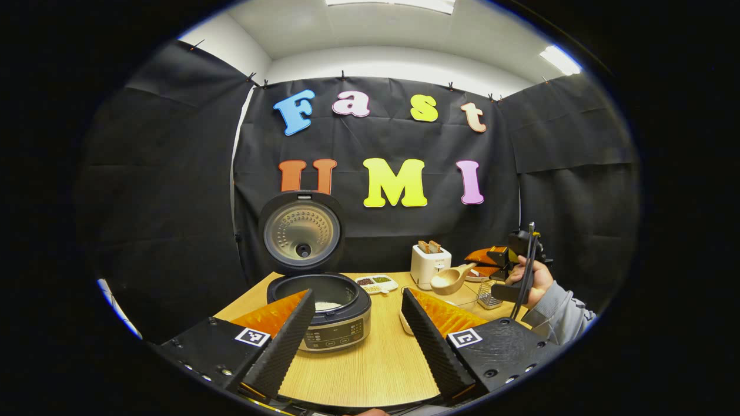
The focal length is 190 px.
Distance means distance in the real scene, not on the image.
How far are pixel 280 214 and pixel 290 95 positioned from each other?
99.4cm

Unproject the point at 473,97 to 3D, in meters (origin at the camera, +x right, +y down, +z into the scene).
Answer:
(0.785, -0.947, 1.021)

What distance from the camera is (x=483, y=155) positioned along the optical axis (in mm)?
959

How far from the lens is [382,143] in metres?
0.951

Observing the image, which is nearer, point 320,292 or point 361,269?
point 320,292

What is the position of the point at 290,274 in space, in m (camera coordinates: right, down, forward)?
(-0.209, 0.198, 0.436)

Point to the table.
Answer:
(373, 364)

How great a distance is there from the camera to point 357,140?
0.941 meters

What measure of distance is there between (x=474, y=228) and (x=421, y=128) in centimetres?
71.3

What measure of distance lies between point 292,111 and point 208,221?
32.18 inches

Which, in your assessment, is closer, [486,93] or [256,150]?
[256,150]

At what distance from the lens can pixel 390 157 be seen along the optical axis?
3.136 feet

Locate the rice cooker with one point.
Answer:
[326,308]

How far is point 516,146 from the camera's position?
3.025ft

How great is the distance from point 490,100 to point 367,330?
5.700 feet

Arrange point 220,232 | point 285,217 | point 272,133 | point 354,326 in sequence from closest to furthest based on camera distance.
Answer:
point 354,326
point 285,217
point 220,232
point 272,133

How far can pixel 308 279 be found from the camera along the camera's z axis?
441 mm

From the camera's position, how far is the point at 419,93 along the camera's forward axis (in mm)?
979

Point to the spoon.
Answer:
(451, 279)

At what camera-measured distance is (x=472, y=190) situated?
948mm
